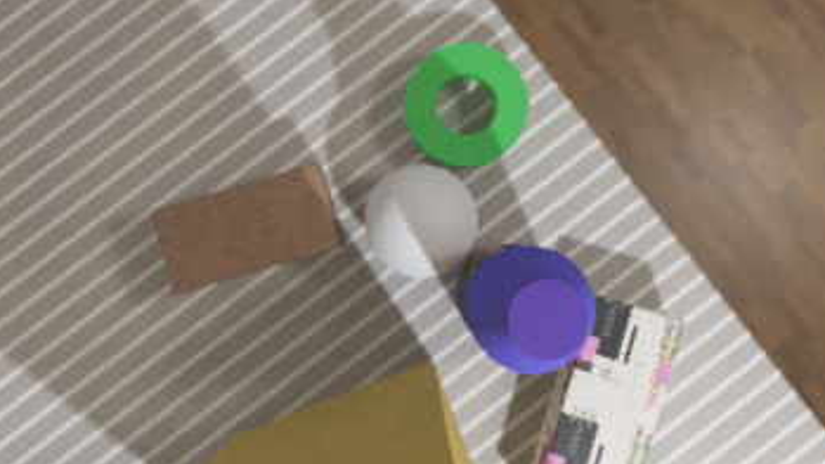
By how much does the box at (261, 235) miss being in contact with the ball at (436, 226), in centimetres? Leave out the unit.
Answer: 1.3
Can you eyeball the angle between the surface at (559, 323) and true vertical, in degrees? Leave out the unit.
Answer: 90
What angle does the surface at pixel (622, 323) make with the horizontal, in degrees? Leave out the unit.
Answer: 0
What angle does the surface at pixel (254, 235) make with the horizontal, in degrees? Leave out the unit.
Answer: 0
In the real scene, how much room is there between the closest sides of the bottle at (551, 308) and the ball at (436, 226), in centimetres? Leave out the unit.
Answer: 0.4
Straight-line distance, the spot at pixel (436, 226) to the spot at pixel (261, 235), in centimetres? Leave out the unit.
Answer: 9.2
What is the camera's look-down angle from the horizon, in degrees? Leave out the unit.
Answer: 90
